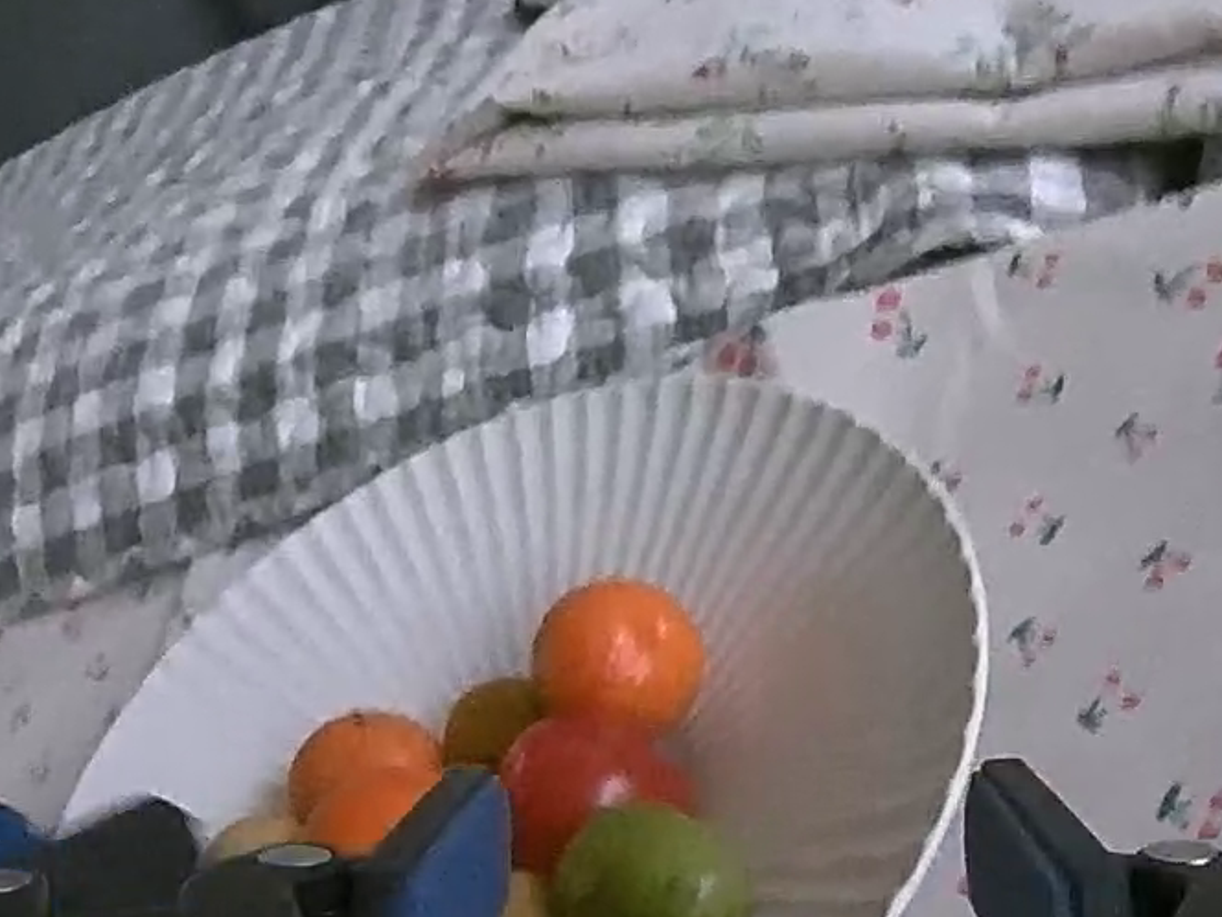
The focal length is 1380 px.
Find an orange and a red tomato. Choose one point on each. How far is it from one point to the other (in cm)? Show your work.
Orange: at (619, 649), depth ≈ 27.1 cm
Red tomato: at (567, 765), depth ≈ 25.2 cm
Difference in the image plane ≈ 2.1 cm
Depth difference = 27.1 - 25.2 = 1.9 cm
Straight-line distance = √(difference in the image plane² + depth difference²) = √(2.1² + 1.9²) = 2.8 cm
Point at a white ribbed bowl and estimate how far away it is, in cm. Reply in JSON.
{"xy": [823, 573], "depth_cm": 27.6}
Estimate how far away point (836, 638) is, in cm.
26.4
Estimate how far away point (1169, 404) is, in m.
0.30
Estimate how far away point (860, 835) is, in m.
0.22
